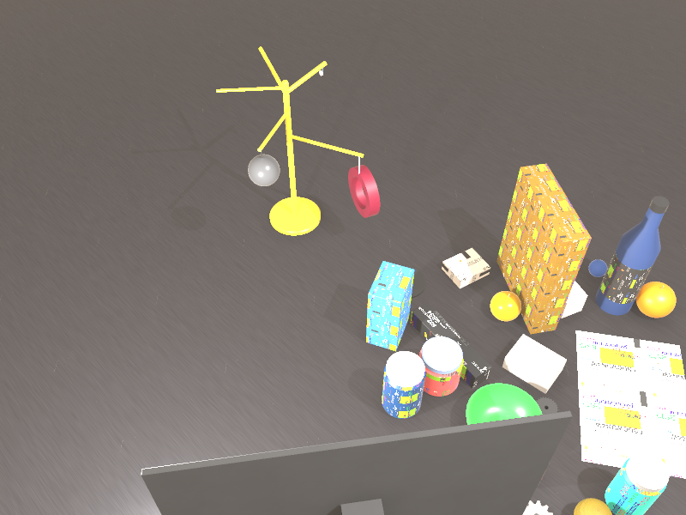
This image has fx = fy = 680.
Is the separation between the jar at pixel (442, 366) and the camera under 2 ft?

no

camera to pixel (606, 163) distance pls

5.9 ft

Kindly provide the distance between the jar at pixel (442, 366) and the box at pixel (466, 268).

1.0 ft

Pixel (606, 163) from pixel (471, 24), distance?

2.5 ft

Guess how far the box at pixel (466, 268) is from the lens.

5.0 ft

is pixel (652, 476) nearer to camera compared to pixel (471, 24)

yes

